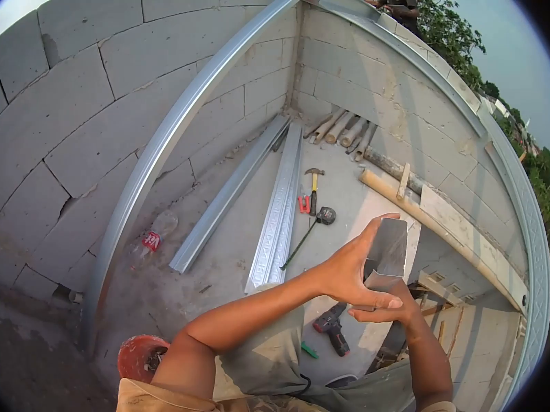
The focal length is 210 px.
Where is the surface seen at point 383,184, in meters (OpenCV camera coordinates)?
(0.562, -0.105, 0.979)

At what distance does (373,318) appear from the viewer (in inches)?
11.11

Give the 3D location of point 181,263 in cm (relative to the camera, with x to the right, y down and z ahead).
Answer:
(-35.2, 22.4, 73.1)

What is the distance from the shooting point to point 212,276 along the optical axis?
767 mm

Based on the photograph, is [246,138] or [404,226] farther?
[246,138]

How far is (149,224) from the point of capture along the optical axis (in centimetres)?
81.5

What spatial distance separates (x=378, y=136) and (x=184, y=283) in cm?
133.9

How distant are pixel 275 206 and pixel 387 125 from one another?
2.878 feet

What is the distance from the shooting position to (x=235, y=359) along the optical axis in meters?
0.312

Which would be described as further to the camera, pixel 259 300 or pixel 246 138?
pixel 246 138

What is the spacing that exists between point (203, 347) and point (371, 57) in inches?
53.81

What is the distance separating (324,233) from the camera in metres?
0.885

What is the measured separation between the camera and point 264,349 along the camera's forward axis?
314mm

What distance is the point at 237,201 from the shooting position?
976 millimetres

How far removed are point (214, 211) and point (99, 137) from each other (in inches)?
21.48

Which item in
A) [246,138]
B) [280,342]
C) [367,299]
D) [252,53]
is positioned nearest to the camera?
[367,299]

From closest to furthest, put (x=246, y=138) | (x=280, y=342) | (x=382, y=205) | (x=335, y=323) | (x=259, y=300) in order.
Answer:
(x=259, y=300)
(x=280, y=342)
(x=335, y=323)
(x=382, y=205)
(x=246, y=138)

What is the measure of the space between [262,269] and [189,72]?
0.770 meters

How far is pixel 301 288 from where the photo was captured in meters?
0.266

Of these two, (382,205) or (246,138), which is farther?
(246,138)

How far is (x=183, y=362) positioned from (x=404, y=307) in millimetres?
346

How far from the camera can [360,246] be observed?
0.250 m

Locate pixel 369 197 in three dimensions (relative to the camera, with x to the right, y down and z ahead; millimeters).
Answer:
(481, -40, 1001)
